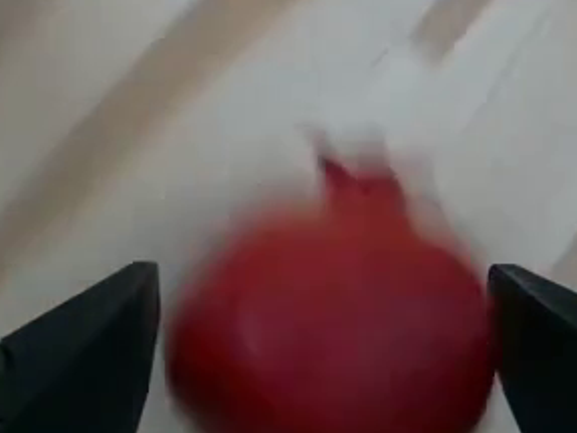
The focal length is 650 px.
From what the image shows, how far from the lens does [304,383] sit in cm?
8.0

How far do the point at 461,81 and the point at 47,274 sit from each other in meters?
0.08

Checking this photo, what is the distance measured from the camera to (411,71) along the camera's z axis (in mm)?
124

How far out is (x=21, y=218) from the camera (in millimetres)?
108

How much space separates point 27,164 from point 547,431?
0.294 ft

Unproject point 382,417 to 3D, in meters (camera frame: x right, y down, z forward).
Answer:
(0.011, 0.024, 0.081)

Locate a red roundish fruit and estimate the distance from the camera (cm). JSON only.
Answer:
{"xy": [334, 357], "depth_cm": 8.1}

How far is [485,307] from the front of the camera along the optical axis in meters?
0.11

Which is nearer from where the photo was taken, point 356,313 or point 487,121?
point 356,313

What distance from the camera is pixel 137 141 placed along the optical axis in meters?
0.11

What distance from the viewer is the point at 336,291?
0.279 ft

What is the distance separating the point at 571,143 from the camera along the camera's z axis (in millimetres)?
130

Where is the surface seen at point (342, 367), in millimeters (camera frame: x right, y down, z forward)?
(7, 18, 81)

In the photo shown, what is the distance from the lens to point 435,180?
123 millimetres

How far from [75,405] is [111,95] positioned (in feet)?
0.19

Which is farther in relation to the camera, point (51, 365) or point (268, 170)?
point (268, 170)
